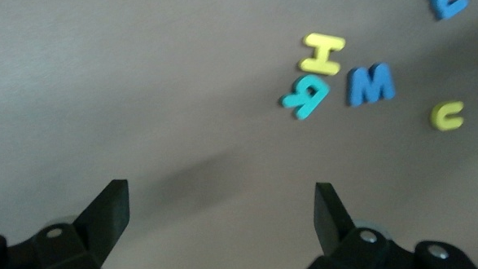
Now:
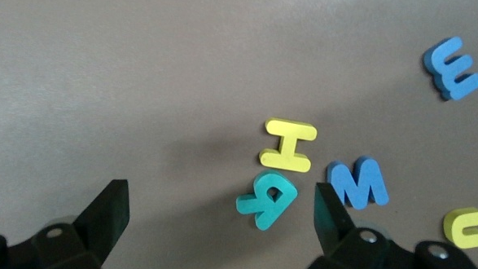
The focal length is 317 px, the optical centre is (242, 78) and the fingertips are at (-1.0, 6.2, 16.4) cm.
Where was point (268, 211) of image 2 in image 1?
[306, 105]
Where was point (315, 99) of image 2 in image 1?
[342, 18]
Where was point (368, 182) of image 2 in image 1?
[380, 81]
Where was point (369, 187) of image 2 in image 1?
[380, 86]
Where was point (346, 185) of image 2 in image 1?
[365, 83]
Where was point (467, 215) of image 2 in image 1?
[449, 105]
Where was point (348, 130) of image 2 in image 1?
[367, 43]
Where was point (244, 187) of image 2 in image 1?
[287, 88]
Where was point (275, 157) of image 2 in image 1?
[311, 64]
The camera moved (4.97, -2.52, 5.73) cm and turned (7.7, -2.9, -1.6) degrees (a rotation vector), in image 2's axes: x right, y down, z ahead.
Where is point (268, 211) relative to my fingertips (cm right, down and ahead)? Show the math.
Same point in image 1: (306, 105)
Lens distortion: small
Without the rotation = (306, 105) rotated by (-7.7, 2.9, 1.6) degrees = (323, 151)
Disparity in y = 151 − 211 = -60 px
Pixels from centre = 151 − 78 = 73 px
Depth = (focal length × move down − pixels from centre × move ahead) ÷ disparity = (317 × (-2.52) − 73 × 5.73) ÷ (-60) = (-798.84 − 418.29) ÷ (-60) = -1217.13 ÷ (-60) = 20.3 cm
Right of the camera = (x − centre x) × depth ÷ focal length = (268 − 242) × 20.3 ÷ 317 = 1.7 cm
Down from the camera = (y − centre y) × depth ÷ focal length = (211 − 78) × 20.3 ÷ 317 = 8.5 cm
Offset = (right, down, depth) − fingertips = (1.7, 8.5, 20.3) − (-1.0, 6.2, 16.4) = (2.7, 2.3, 3.9) cm
Is that point where the fingertips would close? no
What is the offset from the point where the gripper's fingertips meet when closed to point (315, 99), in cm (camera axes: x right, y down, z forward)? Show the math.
Same point in image 1: (342, 18)
Lens distortion: small
Without the rotation = (342, 18) rotated by (-7.7, 2.9, 1.6) degrees = (359, 64)
Disparity in x = 359 − 315 = 44 px
Pixels from centre = 359 − 242 = 117 px
Depth = (focal length × move right − pixels from centre × move ahead) ÷ disparity = (317 × 4.97 − 117 × 5.73) ÷ 44 = (1575.49 − 670.41) ÷ 44 = 905.08 ÷ 44 = 20.6 cm
Right of the camera = (x − centre x) × depth ÷ focal length = (315 − 242) × 20.6 ÷ 317 = 4.7 cm
Down from the camera = (y − centre y) × depth ÷ focal length = (99 − 78) × 20.6 ÷ 317 = 1.4 cm
Offset = (right, down, depth) − fingertips = (4.7, 1.4, 20.6) − (-1.0, 6.2, 16.4) = (5.7, -4.8, 4.2) cm
Is that point where the fingertips would close? no
